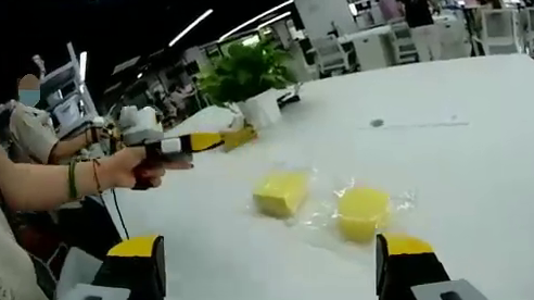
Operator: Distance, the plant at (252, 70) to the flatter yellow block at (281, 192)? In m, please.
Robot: roughly 0.511 m
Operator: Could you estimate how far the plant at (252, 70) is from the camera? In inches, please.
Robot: About 30.6 in from the camera.
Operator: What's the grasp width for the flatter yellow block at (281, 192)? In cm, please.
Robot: Probably around 9.5 cm.
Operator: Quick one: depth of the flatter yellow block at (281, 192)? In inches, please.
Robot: Maybe 15.7 in.
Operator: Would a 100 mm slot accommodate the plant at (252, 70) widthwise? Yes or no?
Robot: No
